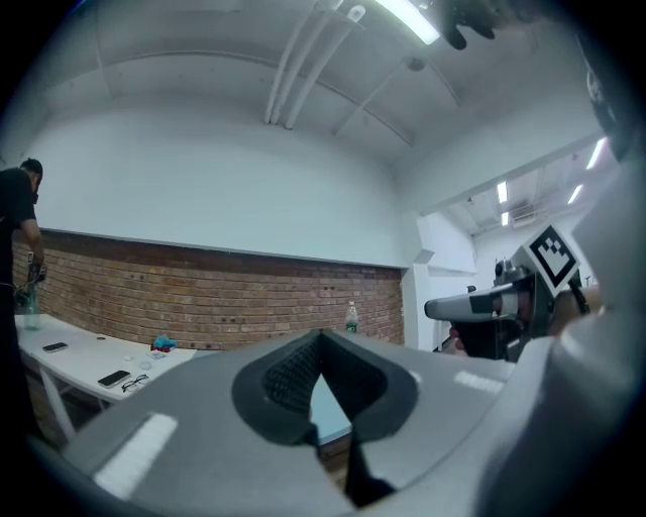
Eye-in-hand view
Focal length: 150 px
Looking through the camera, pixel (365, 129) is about 1.53 m away.
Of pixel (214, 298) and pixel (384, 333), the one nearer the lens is pixel (214, 298).
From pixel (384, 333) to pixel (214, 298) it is 1.56 m.
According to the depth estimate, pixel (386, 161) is 2.01 m from the camera.
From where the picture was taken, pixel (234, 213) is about 0.87 m away.
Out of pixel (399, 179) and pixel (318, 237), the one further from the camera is pixel (399, 179).
